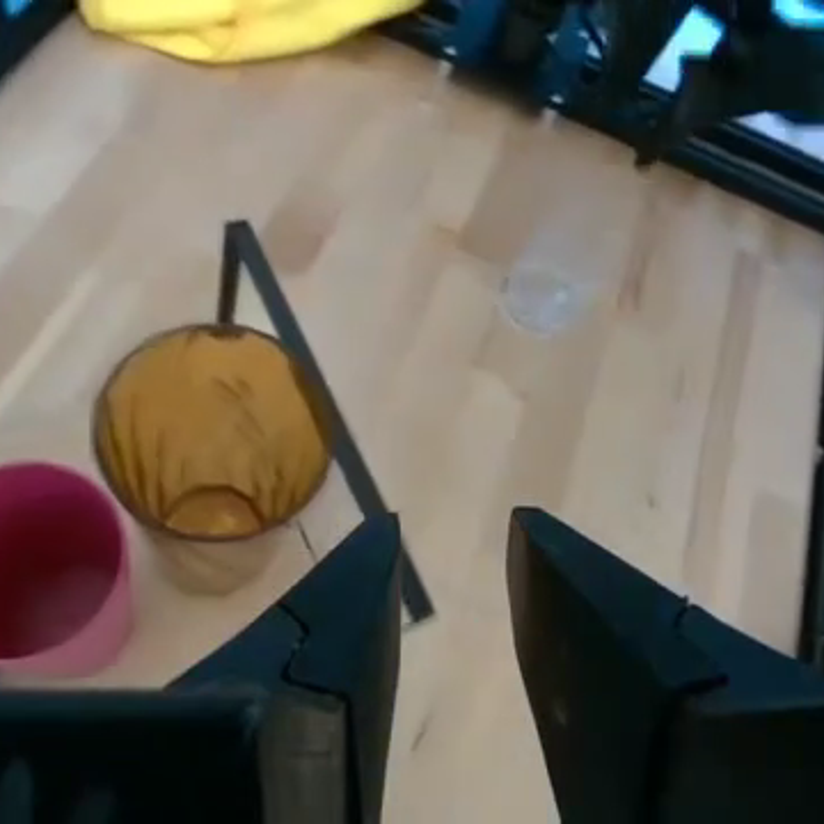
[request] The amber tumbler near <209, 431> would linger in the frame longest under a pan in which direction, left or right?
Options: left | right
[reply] left
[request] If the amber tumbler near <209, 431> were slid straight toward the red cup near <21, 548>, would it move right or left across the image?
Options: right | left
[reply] left
